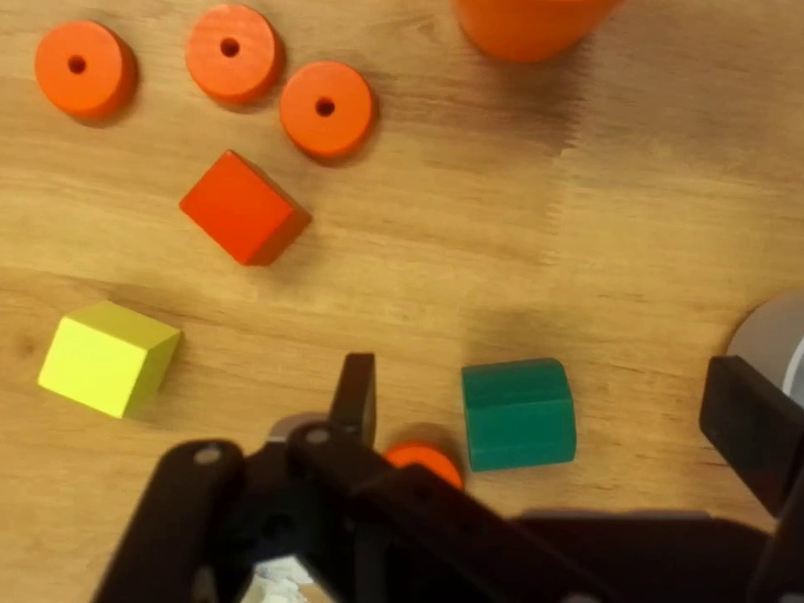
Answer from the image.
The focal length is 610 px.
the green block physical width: 38 millimeters
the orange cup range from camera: 190 millimeters
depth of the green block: 216 millimeters
